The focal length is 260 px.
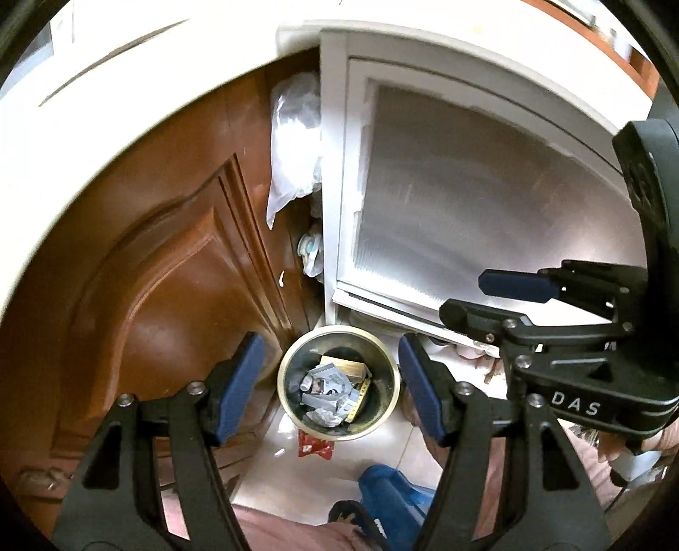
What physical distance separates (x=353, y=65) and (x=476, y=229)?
18.1cm

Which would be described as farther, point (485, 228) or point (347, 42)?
point (485, 228)

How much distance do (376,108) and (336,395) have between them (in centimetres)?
60.9

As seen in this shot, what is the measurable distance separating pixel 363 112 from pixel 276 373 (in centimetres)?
52.2

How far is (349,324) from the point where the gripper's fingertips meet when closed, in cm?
44.4

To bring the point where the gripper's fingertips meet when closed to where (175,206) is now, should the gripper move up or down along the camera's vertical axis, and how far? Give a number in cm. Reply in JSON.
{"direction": "up", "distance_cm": 7.1}

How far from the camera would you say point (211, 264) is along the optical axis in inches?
7.95

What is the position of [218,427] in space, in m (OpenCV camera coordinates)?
(-0.038, 0.054, 0.066)

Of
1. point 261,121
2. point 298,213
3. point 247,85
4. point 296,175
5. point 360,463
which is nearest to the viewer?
point 247,85

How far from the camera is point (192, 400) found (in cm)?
7.1

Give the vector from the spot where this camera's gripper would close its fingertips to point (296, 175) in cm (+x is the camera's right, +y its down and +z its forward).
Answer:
(-3.2, -10.8, 7.7)

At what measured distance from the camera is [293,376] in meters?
0.554

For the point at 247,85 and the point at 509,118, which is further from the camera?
the point at 247,85

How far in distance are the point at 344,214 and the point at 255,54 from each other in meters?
0.177

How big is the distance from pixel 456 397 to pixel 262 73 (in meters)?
0.221

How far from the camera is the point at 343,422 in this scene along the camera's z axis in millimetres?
566

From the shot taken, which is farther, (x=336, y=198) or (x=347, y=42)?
(x=336, y=198)

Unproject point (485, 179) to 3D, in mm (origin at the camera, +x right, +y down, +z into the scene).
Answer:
(121, -67, 176)

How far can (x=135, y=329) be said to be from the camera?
0.444 ft

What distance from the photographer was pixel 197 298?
19.9 centimetres

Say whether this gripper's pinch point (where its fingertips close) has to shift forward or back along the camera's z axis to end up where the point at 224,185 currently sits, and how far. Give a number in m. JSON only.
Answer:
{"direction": "forward", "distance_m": 0.049}

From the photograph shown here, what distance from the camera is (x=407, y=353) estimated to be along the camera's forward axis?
113 millimetres

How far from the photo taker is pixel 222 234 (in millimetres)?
202

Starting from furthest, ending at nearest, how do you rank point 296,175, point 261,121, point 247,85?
point 296,175 → point 261,121 → point 247,85

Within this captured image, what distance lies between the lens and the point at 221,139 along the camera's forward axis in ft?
0.492

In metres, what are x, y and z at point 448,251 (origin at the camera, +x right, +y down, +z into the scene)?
(0.123, -0.013, 0.263)

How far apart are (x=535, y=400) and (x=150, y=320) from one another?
22.4 cm
